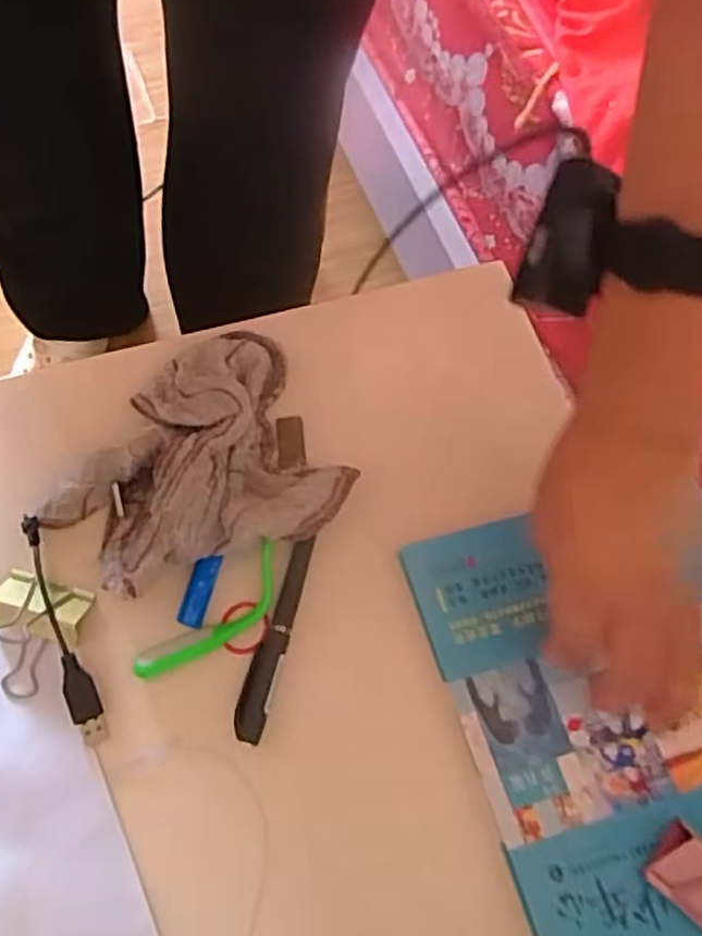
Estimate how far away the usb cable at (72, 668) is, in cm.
42.8
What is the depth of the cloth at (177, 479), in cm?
44.5
